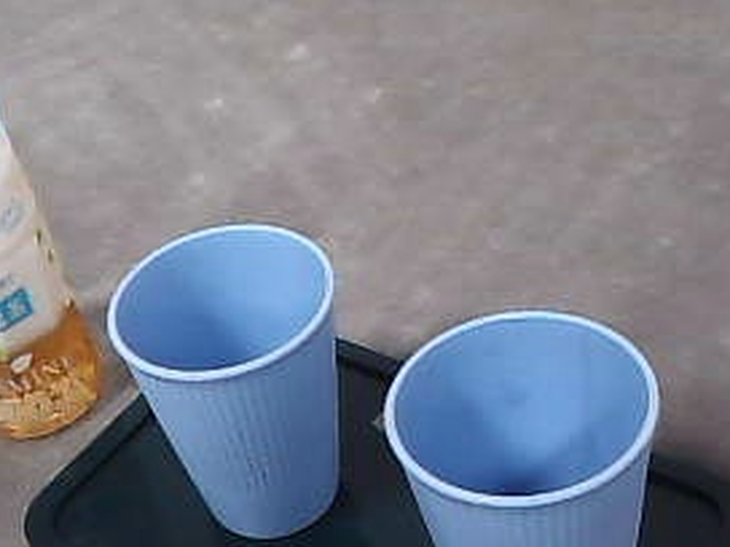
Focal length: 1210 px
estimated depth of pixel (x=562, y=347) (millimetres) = 398
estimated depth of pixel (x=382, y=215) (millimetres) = 629
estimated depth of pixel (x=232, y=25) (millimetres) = 808
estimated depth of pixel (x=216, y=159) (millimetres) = 691
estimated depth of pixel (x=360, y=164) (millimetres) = 668
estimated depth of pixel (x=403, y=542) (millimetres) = 464
